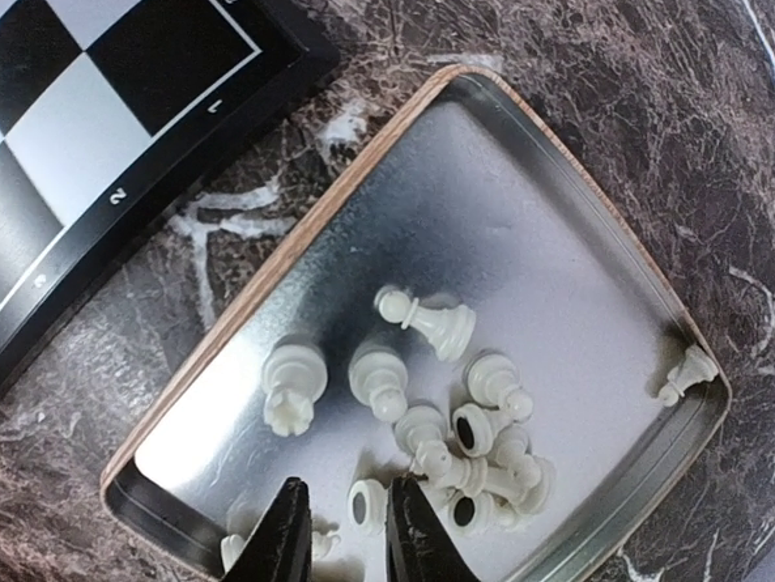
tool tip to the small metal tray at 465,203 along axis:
5 centimeters
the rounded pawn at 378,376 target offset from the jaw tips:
right: 1 centimeter / up: 1 centimeter / forward: 3 centimeters
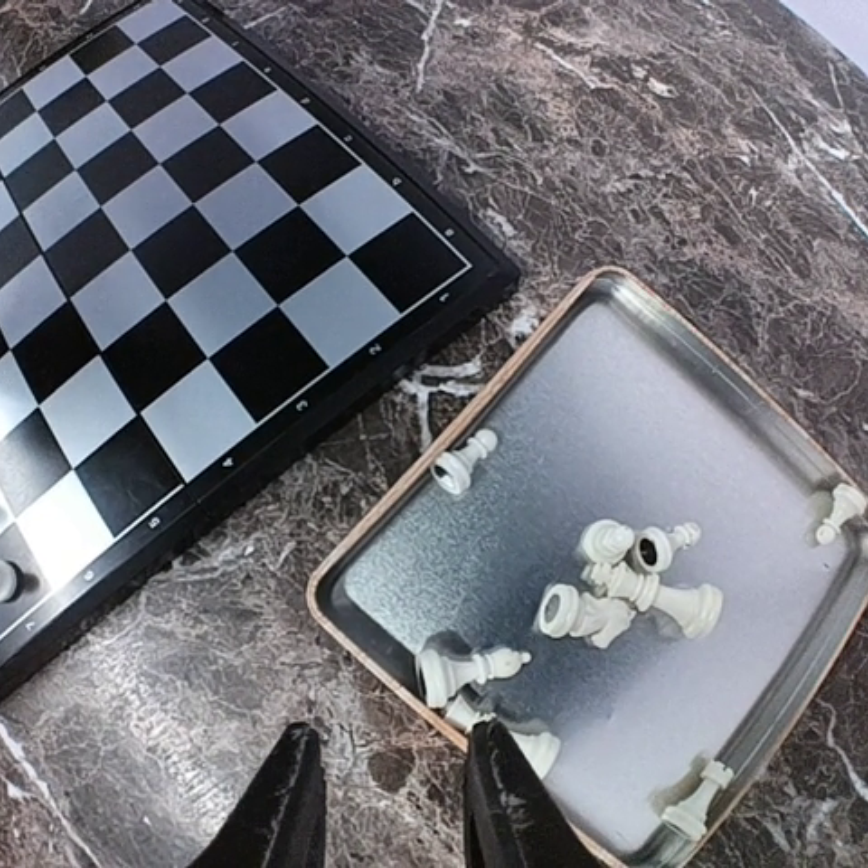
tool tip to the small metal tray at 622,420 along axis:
14 centimeters
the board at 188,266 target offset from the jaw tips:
left: 8 centimeters / up: 5 centimeters / forward: 17 centimeters
